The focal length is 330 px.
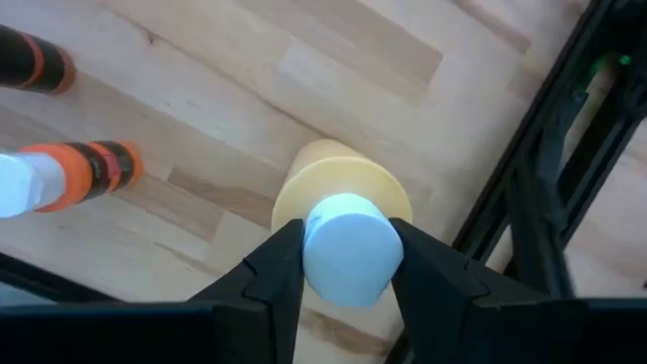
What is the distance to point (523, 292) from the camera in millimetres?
62

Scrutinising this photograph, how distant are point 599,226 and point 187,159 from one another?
344 millimetres

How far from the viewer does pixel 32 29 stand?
21.2 cm

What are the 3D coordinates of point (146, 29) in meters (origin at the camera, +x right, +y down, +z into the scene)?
(-0.118, -0.100, 0.219)

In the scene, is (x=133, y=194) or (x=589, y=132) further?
(x=589, y=132)

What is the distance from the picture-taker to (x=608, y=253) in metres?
0.287

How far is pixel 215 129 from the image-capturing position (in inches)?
9.20

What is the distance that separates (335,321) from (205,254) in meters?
0.117

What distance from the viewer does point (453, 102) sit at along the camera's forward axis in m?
0.251

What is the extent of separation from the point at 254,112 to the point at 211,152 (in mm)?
41

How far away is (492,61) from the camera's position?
25.0cm

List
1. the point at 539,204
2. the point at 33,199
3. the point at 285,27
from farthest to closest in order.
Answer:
1. the point at 285,27
2. the point at 539,204
3. the point at 33,199

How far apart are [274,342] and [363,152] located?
199mm

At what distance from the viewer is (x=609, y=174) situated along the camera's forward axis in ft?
0.833

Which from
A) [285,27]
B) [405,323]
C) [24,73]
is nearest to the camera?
[405,323]

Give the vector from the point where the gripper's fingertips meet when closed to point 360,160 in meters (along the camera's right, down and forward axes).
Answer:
(0.003, -0.025, 0.003)

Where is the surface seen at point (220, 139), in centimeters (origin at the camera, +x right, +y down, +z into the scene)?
(-7.2, -2.9, 23.5)

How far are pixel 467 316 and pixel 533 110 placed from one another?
0.820 ft

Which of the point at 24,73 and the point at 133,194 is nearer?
the point at 24,73

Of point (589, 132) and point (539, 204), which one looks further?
point (589, 132)

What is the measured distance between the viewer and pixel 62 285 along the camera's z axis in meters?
0.235

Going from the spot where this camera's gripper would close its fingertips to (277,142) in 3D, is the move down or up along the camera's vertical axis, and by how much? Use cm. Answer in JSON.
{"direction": "up", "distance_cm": 4.6}

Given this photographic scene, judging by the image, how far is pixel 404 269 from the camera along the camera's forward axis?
0.090m

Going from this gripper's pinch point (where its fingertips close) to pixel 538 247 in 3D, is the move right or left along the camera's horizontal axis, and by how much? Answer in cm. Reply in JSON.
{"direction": "right", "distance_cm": 11.8}

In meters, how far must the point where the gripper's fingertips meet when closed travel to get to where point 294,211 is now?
0.021

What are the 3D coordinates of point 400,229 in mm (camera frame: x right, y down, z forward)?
(23, 14, 96)

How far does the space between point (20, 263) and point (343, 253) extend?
0.869ft
